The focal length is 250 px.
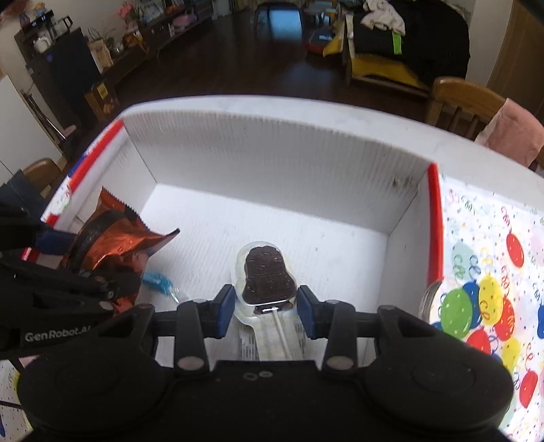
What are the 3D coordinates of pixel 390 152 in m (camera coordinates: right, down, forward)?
(0.086, -0.055, 0.155)

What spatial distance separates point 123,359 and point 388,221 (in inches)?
8.93

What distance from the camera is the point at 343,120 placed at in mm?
325

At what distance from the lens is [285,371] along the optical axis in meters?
0.055

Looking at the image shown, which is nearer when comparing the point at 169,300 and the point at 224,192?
the point at 169,300

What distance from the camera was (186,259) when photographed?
0.242 meters

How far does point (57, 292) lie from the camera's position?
0.076 meters

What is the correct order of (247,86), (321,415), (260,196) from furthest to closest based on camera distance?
(247,86) > (260,196) > (321,415)

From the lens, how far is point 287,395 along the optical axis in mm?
47

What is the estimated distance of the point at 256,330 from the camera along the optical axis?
0.135 m

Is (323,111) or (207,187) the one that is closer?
(207,187)

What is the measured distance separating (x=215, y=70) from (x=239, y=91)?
51.4cm

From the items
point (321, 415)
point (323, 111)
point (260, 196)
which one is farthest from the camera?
point (323, 111)

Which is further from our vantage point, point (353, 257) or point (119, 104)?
point (119, 104)

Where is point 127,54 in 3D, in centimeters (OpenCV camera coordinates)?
(-137.1, -174.5, 175.8)

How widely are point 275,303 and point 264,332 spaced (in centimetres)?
1.9

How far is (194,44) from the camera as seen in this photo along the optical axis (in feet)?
7.700

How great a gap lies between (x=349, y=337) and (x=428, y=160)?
13.9 cm

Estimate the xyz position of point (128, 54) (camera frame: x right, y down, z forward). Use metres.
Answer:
(-1.372, -1.750, 1.765)

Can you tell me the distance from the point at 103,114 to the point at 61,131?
0.425 metres

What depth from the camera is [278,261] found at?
16.9 cm

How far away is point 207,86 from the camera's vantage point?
174.7cm

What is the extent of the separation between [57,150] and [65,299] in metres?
2.145
